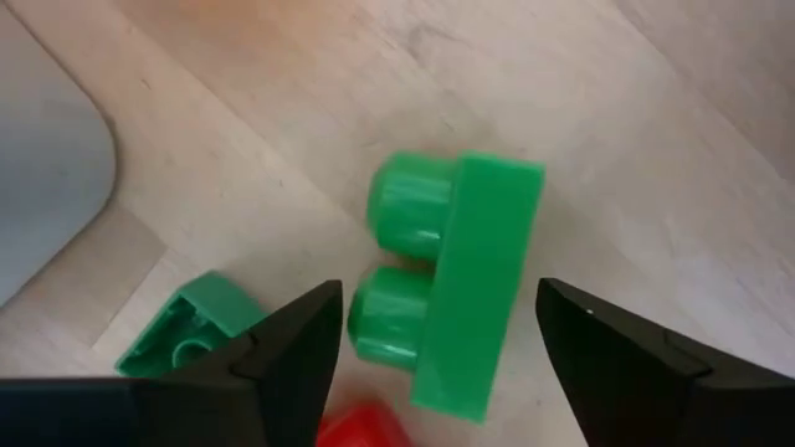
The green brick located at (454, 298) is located 17 millimeters from the end effector's fingertips.
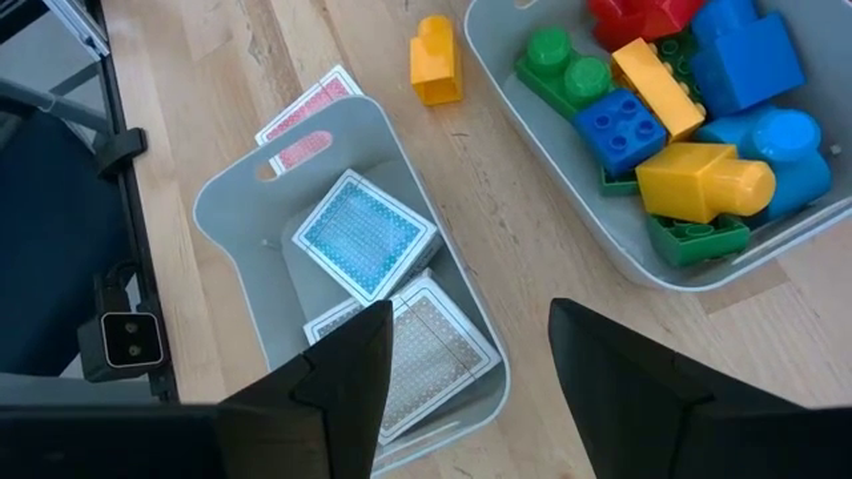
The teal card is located 181 millimeters from the end effector's fingertips.
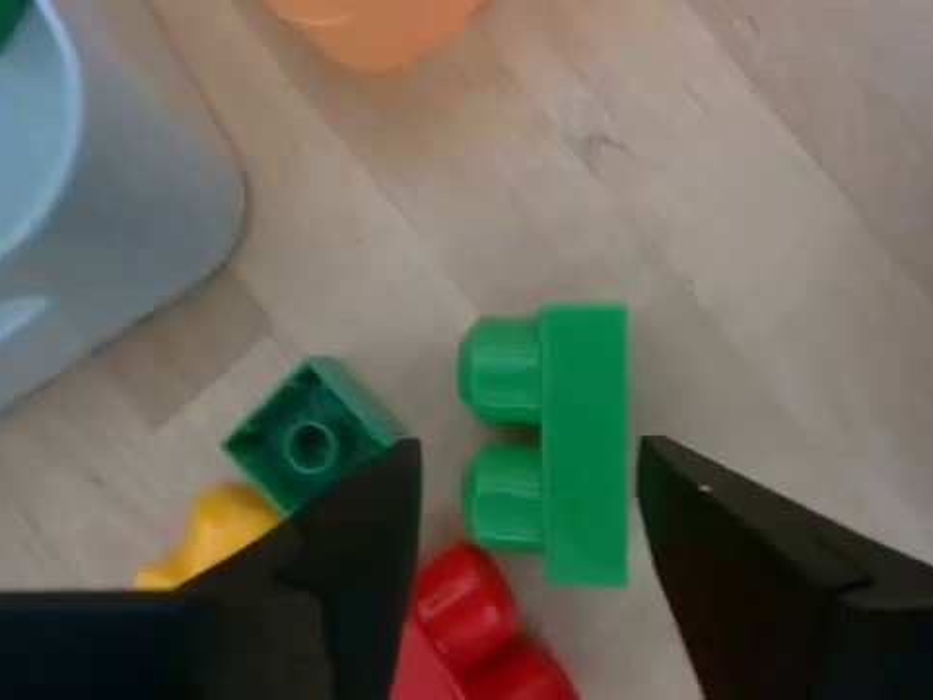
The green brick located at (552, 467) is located 30 millimeters from the end effector's fingertips.
